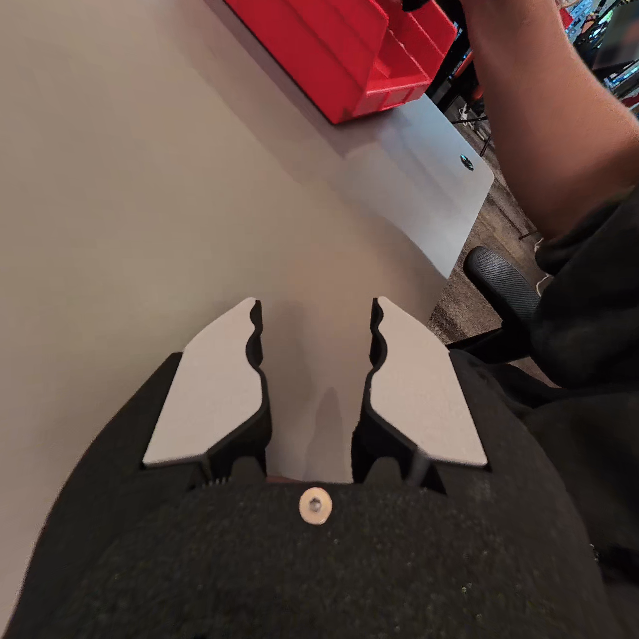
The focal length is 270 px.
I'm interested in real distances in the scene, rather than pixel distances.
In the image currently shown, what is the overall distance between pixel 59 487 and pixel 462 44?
74.79 inches

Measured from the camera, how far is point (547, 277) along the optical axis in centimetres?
226.8

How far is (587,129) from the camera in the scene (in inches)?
10.30

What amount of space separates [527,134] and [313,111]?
9.59 inches

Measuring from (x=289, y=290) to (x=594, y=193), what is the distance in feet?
1.046

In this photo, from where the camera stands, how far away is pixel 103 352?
0.142m

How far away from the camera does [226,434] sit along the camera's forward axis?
6.5cm

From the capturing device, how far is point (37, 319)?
0.134 meters

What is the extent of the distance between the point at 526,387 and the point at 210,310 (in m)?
0.346

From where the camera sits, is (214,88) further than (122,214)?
Yes

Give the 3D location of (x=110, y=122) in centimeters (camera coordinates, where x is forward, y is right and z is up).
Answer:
(19.1, -14.8, 14.0)

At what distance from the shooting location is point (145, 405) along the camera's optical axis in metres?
0.072

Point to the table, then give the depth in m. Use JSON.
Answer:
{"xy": [138, 173], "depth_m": 0.187}

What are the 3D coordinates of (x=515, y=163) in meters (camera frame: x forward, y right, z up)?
(0.311, 0.227, 0.180)

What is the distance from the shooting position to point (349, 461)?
0.183 metres

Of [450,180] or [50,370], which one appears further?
[450,180]

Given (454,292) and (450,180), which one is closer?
(450,180)

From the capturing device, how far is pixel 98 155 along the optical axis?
178mm
